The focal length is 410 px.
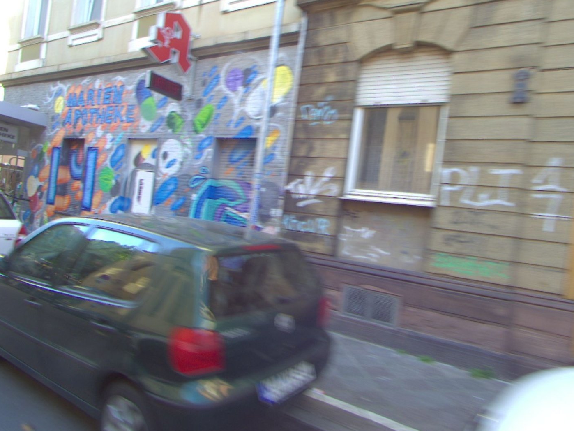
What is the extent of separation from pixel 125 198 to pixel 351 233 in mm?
5504

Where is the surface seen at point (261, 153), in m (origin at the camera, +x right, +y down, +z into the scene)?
(-0.38, -0.91, 6.30)

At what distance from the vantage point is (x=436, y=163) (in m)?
5.59

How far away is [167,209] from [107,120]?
9.59ft

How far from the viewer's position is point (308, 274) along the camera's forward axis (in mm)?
3108

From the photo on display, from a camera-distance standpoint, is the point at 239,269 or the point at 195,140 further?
the point at 195,140

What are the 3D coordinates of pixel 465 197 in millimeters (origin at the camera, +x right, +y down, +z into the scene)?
(2154, -211, 4725)

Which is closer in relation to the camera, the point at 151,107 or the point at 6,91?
the point at 151,107

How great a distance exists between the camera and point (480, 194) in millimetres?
4661

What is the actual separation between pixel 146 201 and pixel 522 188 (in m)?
7.05

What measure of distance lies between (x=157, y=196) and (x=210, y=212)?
141 centimetres

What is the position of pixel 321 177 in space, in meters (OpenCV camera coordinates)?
(0.51, -0.54, 5.94)

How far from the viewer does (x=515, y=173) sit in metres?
4.47

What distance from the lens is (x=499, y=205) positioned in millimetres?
4514

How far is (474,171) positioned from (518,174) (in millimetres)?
480

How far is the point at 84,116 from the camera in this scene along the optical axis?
1003 cm

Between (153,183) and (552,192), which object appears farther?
(153,183)

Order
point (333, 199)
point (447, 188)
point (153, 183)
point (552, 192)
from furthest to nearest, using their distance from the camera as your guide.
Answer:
point (153, 183)
point (333, 199)
point (447, 188)
point (552, 192)

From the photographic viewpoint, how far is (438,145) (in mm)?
5611

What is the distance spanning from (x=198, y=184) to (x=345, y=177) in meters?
3.09

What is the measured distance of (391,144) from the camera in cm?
605

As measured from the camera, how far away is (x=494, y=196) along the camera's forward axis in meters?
4.55

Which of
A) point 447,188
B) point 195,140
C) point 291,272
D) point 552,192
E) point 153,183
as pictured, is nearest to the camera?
point 291,272
